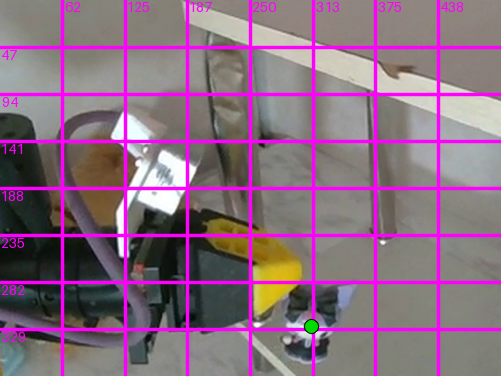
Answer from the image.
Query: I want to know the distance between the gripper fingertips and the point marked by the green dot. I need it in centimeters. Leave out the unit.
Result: 28
